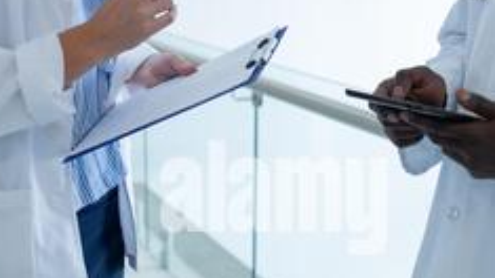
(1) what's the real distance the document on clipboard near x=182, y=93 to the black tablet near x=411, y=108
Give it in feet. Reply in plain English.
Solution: roughly 1.1 feet
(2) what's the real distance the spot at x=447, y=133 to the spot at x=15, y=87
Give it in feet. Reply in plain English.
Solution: roughly 1.7 feet
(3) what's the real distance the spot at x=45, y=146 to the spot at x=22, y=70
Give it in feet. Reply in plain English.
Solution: roughly 0.5 feet
